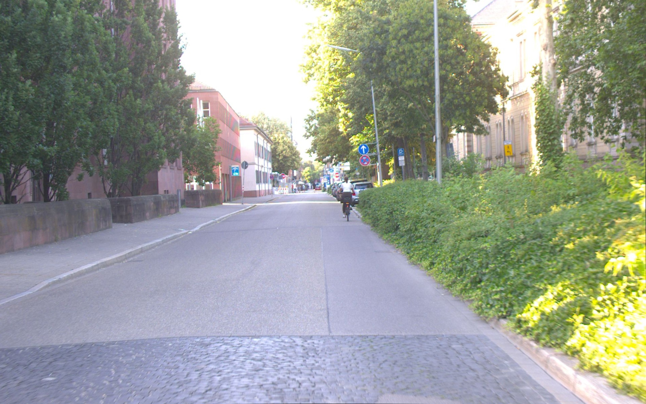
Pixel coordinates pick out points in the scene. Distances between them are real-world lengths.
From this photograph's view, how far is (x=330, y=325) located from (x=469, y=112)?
105 feet

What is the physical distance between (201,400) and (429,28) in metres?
37.6

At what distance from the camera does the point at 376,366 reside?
10347 millimetres

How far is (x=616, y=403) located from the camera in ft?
25.4

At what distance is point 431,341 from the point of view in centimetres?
1173

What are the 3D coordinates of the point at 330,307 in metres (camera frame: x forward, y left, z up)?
(15.16, -0.13, -1.43)

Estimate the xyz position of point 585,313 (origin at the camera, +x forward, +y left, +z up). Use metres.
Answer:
(10.12, -2.32, -1.00)

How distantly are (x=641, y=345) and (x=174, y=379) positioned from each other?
3.81 metres

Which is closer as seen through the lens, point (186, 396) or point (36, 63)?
point (186, 396)

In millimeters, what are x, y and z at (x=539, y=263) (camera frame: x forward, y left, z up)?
(12817, -2432, -723)

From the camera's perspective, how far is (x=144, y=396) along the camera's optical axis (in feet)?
29.2

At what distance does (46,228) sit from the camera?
29.5 metres

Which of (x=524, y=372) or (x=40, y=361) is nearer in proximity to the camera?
(x=524, y=372)

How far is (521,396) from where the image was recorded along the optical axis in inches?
348

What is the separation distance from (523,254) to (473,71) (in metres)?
31.4

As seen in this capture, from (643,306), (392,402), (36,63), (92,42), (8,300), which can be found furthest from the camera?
(92,42)

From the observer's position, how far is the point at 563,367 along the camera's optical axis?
9.22 meters

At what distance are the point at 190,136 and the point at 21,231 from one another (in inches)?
1143

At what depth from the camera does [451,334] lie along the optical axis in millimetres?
12371

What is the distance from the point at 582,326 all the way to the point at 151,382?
3620 millimetres

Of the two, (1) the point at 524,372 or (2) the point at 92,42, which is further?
(2) the point at 92,42

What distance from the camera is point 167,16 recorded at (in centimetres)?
5366

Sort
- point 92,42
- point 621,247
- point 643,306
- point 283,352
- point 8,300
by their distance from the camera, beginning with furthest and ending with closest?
point 92,42 → point 8,300 → point 621,247 → point 283,352 → point 643,306
